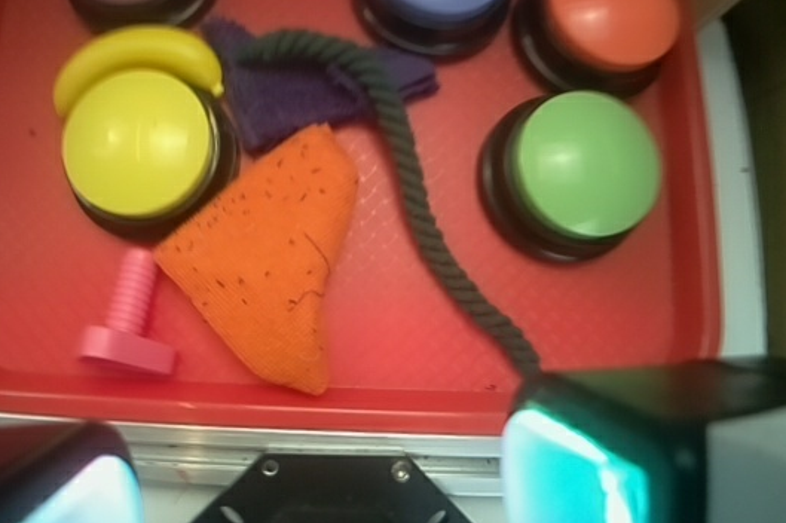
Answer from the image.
How wide does the hand have to open to take the green button at <587, 156>, in cm? Answer: I'd put it at 7.1cm.
will need to grip the yellow button at <138, 134>, how wide is it
(in cm) Answer: My estimate is 7.0cm.
Say the depth of the yellow button at <138, 134>. (in cm) Answer: Maybe 22.2cm.
Any idea how far the orange button at <611, 5> is from the yellow button at <138, 134>, in cm? Answer: approx 23.5cm
How far back from the lens is the green button at <587, 156>, in cm? Answer: That's 22.2cm.
